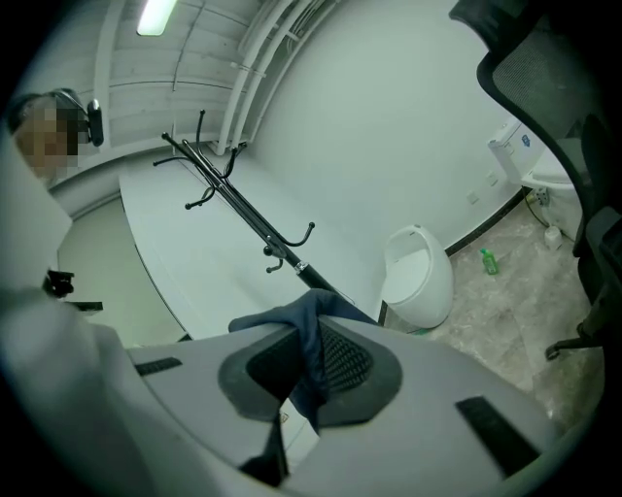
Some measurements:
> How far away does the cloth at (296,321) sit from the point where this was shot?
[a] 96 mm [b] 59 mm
a
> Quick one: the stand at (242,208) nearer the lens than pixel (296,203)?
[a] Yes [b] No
a
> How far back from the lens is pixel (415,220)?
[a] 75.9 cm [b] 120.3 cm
b
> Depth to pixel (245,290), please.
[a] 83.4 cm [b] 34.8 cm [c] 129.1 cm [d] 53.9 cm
a
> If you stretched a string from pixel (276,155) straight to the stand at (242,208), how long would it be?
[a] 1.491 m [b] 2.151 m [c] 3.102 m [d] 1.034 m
a
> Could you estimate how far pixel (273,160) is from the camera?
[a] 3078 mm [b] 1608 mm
b
